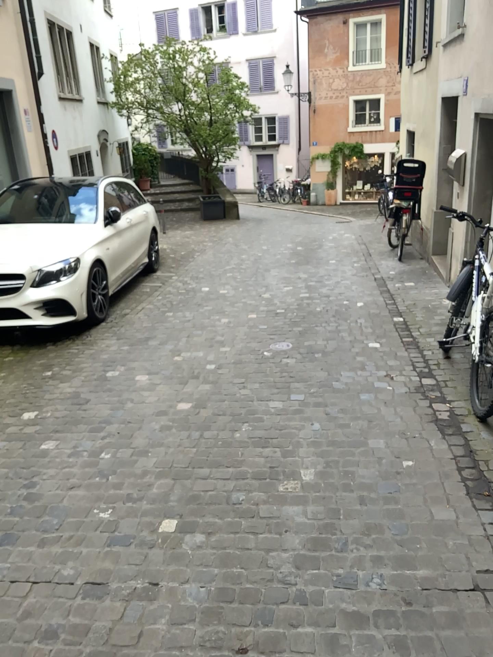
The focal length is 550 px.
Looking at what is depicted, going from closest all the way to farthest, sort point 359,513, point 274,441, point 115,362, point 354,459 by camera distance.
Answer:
point 359,513 < point 354,459 < point 274,441 < point 115,362

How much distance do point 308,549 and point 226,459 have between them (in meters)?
0.82

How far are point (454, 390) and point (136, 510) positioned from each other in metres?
2.16

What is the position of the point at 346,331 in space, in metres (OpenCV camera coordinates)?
(0.91, 0.09, 4.94)

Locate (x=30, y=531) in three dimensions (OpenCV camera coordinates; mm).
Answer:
(-955, 935, 2447)

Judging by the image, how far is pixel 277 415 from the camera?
3414 millimetres

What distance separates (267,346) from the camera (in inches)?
184

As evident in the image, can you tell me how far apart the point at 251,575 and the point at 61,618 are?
0.70 meters

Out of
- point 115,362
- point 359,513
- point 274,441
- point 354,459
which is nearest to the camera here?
point 359,513

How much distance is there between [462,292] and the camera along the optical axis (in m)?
3.63

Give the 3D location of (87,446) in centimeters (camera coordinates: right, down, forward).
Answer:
(-91, 72, 317)

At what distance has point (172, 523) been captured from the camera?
96.0 inches

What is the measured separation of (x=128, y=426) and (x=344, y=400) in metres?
1.38

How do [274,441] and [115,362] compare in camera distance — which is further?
[115,362]

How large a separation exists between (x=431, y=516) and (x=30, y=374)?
128 inches

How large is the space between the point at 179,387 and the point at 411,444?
1685 millimetres

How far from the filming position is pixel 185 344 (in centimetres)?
485

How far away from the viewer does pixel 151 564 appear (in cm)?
219

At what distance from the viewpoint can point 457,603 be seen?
1919mm

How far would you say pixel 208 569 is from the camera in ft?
7.04

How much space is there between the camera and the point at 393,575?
206 cm

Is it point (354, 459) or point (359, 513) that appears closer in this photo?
point (359, 513)

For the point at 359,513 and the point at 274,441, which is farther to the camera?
the point at 274,441
